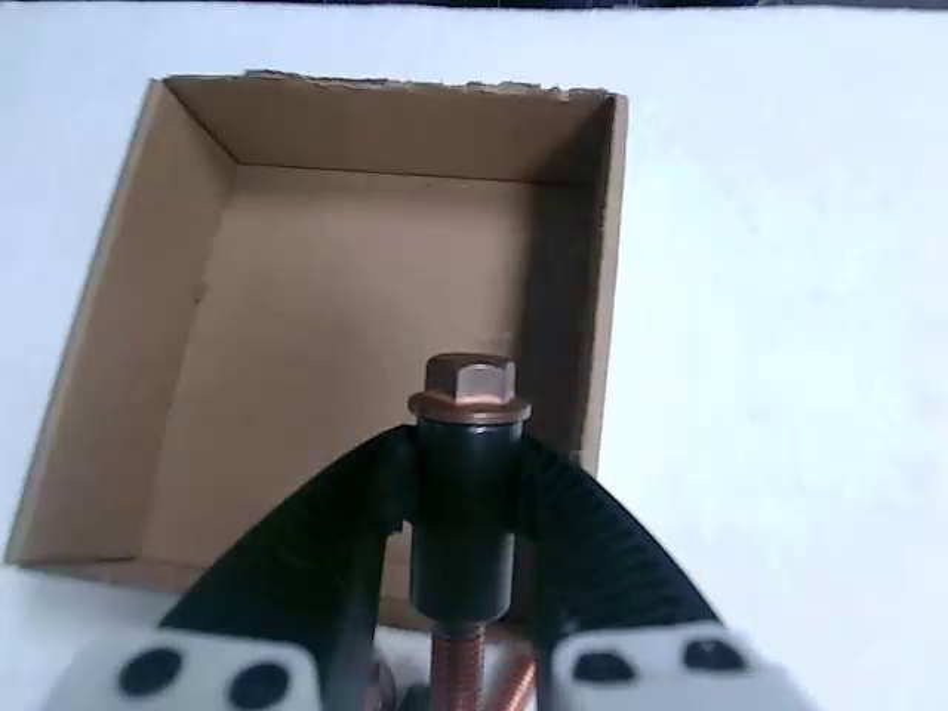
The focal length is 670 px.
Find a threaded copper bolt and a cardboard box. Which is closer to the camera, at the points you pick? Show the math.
Threaded copper bolt: at (455, 651), depth ≈ 13.9 cm
Cardboard box: at (311, 236), depth ≈ 26.0 cm
Compare the depths: 13.9 < 26.0
Closer to the camera: threaded copper bolt
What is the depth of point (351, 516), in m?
0.107
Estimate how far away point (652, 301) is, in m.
0.233
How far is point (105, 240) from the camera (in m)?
0.213
